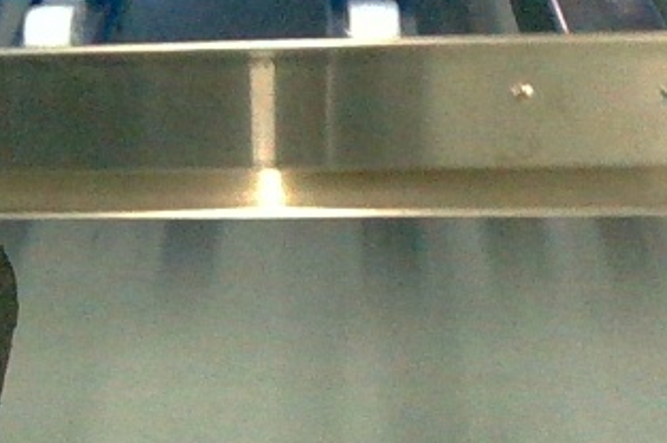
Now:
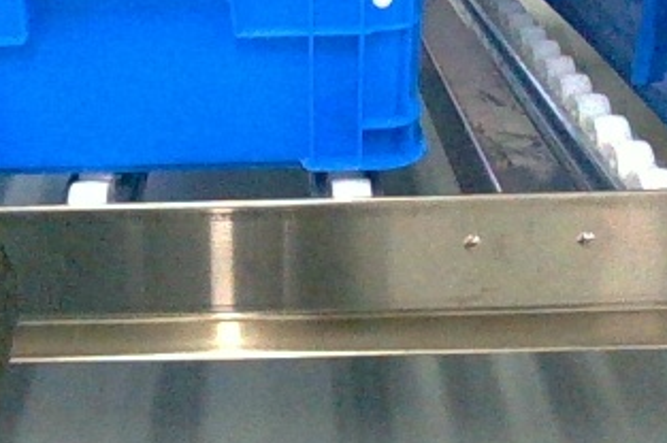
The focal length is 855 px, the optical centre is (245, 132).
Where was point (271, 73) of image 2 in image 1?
out of view
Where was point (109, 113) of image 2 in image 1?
out of view
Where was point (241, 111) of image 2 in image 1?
out of view
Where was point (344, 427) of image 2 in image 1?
[369, 247]
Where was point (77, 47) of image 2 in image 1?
out of view
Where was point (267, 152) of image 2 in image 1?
out of view
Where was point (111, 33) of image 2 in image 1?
out of view
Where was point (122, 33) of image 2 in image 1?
out of view
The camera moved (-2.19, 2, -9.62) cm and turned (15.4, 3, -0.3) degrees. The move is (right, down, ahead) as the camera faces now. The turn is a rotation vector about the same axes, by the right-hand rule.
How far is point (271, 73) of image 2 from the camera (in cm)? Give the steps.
In image 1: out of view, so can't triangulate
Depth ≈ 45.1 cm
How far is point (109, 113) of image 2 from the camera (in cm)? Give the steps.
In image 1: out of view, so can't triangulate
Depth ≈ 46.3 cm
